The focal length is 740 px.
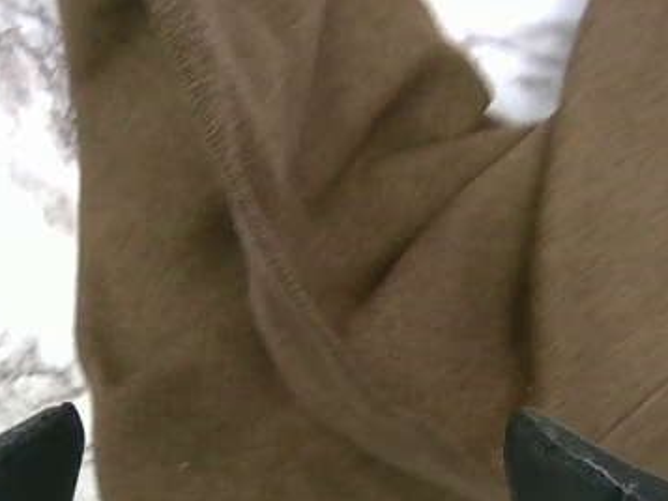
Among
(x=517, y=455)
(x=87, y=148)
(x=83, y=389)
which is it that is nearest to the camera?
(x=517, y=455)

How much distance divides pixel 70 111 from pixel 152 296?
0.100 meters

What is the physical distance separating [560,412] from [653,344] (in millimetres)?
35

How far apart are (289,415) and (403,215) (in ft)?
0.270

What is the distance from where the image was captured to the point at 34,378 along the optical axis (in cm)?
28.5

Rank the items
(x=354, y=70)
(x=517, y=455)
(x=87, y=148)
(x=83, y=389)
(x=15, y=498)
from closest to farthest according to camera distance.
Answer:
(x=15, y=498), (x=517, y=455), (x=354, y=70), (x=83, y=389), (x=87, y=148)

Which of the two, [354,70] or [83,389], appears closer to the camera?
[354,70]

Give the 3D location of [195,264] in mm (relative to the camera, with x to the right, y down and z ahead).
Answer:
(-53, 6, 284)

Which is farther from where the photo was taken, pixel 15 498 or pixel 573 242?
pixel 573 242

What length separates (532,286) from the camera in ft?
0.770

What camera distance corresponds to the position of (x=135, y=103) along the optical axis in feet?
1.038

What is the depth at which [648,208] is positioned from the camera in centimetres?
23.6

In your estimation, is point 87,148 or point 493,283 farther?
point 87,148

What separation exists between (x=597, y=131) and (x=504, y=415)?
98 millimetres

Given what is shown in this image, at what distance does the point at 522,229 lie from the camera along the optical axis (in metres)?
0.240

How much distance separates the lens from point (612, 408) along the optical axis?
219 mm

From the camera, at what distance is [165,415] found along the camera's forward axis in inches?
10.30

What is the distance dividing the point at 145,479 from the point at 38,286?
0.094 metres

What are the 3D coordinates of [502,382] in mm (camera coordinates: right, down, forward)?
(53, 42, 231)

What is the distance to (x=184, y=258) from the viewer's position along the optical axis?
0.285 m

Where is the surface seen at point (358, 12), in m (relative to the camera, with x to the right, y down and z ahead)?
(0.008, -0.077, 0.248)

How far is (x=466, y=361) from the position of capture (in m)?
0.231

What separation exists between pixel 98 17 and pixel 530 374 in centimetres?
22.1
